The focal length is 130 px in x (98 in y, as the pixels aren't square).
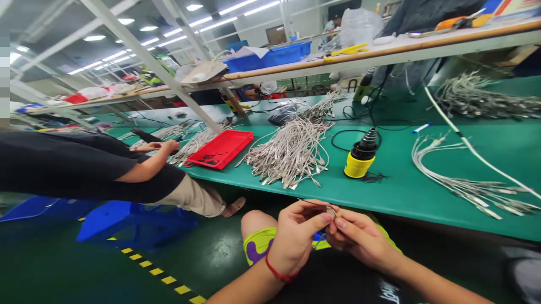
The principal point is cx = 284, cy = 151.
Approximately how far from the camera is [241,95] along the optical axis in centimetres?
246.0

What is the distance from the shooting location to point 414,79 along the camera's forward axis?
0.914 m

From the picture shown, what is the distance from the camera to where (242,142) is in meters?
0.816

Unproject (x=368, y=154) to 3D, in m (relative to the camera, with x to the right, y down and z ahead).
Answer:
(0.253, 0.011, 0.399)

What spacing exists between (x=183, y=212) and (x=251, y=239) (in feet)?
3.696

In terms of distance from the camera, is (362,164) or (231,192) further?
(231,192)

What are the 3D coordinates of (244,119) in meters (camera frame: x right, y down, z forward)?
(-0.342, -0.370, 1.149)

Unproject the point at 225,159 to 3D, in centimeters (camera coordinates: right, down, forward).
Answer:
(-31.3, 5.6, 71.1)

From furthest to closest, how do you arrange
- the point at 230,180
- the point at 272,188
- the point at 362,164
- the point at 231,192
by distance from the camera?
the point at 231,192 → the point at 230,180 → the point at 272,188 → the point at 362,164

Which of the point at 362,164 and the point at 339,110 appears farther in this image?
the point at 339,110

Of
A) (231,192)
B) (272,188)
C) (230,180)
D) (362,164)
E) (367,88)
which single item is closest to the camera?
(362,164)

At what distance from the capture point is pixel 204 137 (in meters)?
0.972

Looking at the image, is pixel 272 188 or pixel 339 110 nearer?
pixel 272 188

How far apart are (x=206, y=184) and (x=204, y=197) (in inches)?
5.10

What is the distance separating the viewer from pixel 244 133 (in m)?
0.833

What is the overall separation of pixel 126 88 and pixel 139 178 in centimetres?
119.1

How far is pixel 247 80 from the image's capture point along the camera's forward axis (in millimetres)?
542

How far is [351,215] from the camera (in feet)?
0.701

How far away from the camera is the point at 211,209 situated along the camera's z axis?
0.927 m

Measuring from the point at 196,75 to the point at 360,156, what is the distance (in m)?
0.807

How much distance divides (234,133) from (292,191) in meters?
0.608

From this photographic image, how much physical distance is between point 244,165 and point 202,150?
346mm

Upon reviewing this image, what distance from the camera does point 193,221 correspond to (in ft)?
4.173
